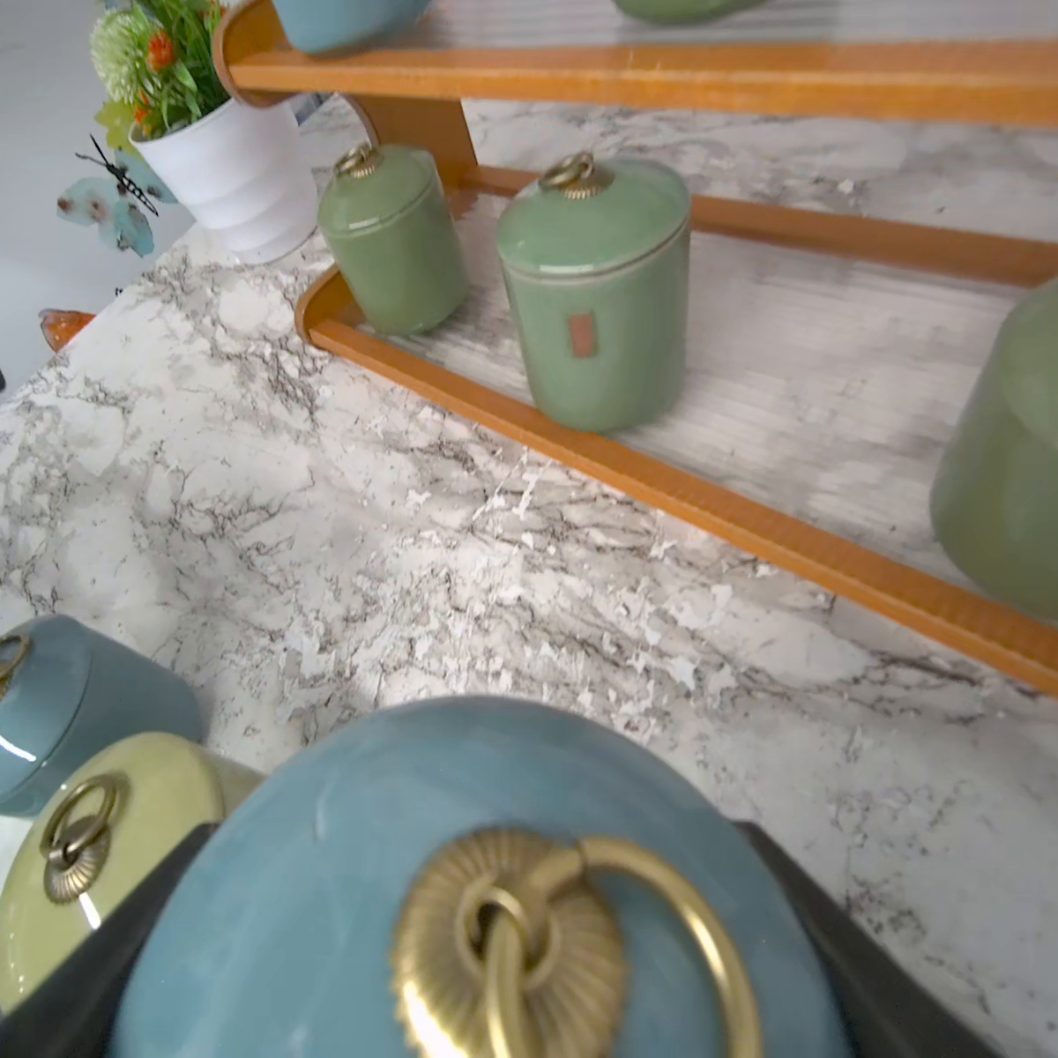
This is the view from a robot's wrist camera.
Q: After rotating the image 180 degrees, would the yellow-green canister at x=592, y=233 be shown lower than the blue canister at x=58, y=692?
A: yes
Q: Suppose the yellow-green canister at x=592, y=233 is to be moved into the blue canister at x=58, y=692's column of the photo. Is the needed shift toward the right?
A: no
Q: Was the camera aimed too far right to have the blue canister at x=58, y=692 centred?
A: yes
